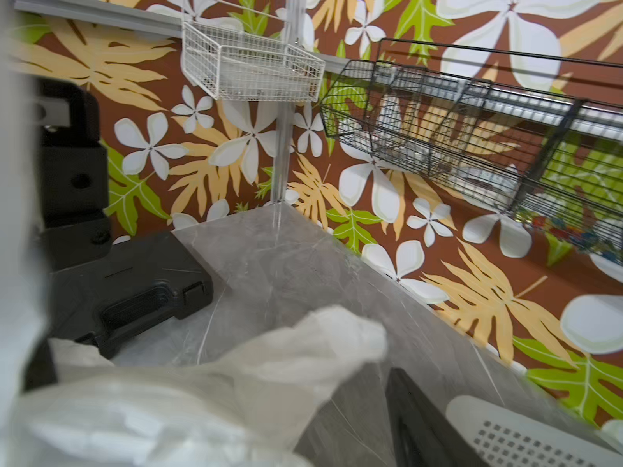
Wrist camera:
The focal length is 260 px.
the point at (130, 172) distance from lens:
0.577 metres
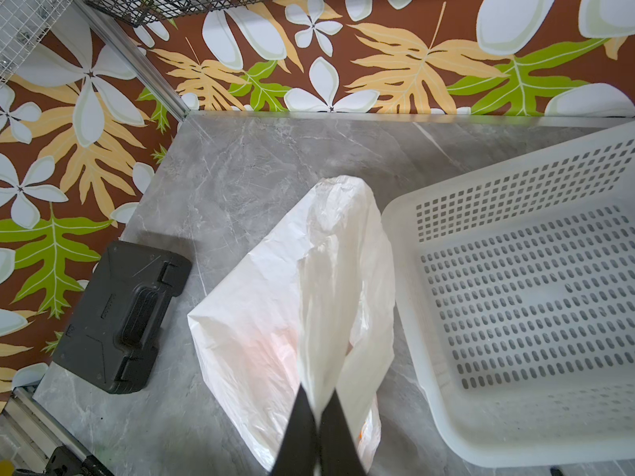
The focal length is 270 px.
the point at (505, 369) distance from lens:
0.330 metres
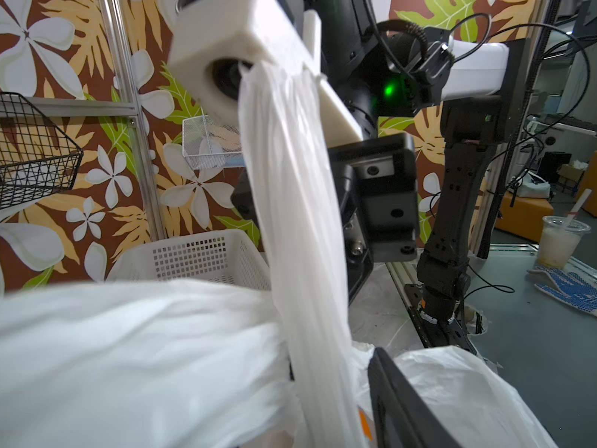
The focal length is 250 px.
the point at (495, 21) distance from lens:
0.568 metres
